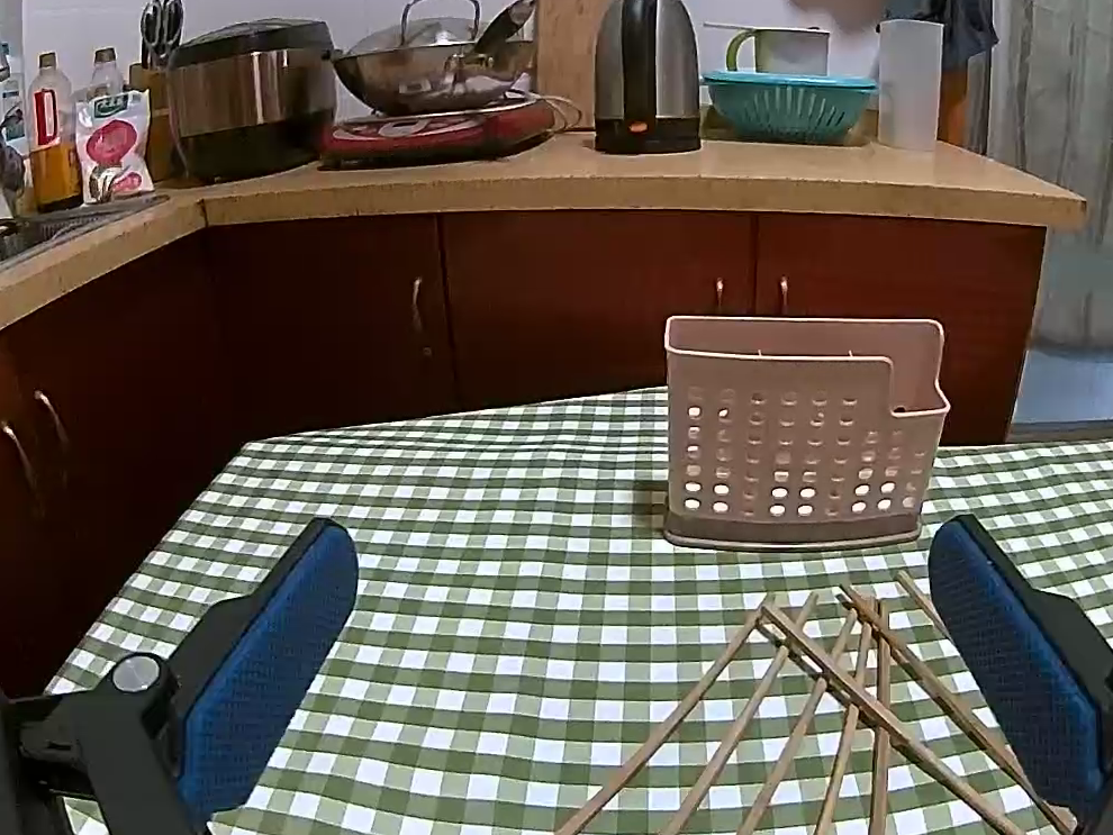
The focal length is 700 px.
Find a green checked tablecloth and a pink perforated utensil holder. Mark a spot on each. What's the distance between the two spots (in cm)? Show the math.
Green checked tablecloth: at (478, 618), depth ≈ 39.0 cm
Pink perforated utensil holder: at (797, 433), depth ≈ 41.8 cm
Gap in the image plane ≈ 22.6 cm
Depth gap = 41.8 - 39.0 = 2.8 cm
Distance = √(gap in the image plane² + depth gap²) = √(22.6² + 2.8²) = 22.8 cm
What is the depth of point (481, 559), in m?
0.445
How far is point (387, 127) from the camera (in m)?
0.882
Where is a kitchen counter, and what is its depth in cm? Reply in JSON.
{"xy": [645, 180], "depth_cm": 73.9}
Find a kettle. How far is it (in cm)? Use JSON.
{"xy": [645, 67], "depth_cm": 84.6}
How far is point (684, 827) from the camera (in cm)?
25.9
